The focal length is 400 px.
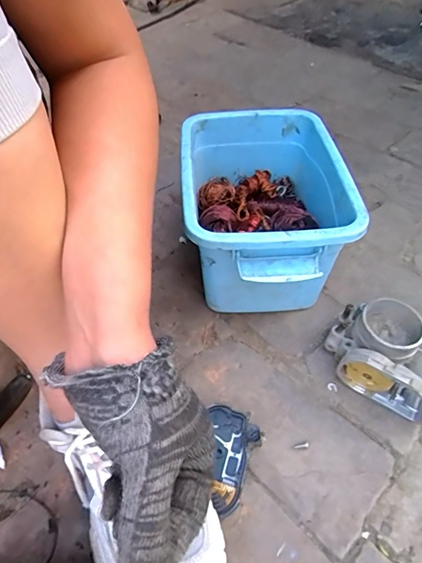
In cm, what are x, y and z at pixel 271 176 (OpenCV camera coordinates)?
(9.4, -16.6, 62.5)

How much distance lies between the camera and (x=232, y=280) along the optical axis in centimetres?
46.6

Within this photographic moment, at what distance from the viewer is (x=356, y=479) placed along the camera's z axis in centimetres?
41.2

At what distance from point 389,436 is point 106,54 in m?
0.446

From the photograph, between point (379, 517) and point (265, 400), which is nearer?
point (379, 517)

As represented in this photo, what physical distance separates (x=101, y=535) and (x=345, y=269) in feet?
1.475

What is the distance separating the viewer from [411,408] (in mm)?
449

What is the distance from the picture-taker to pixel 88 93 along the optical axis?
9.66 inches

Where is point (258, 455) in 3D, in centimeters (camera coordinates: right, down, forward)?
(4.9, 18.2, 42.8)

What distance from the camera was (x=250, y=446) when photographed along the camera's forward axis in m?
0.423

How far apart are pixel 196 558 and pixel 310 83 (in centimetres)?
97.3

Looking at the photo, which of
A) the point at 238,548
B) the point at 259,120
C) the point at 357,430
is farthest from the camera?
the point at 259,120

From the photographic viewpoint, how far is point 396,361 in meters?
0.435

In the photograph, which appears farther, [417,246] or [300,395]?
[417,246]

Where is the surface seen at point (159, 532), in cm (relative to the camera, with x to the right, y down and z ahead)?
(-2.6, 12.5, 20.1)

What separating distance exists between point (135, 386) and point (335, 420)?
31.4 cm

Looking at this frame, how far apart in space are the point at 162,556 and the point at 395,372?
302mm

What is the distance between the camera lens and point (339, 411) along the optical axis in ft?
1.500

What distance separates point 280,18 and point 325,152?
0.900m

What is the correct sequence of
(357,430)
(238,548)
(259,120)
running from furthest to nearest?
1. (259,120)
2. (357,430)
3. (238,548)

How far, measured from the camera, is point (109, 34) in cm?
25.0

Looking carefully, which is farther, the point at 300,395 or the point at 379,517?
the point at 300,395

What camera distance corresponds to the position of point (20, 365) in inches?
20.04
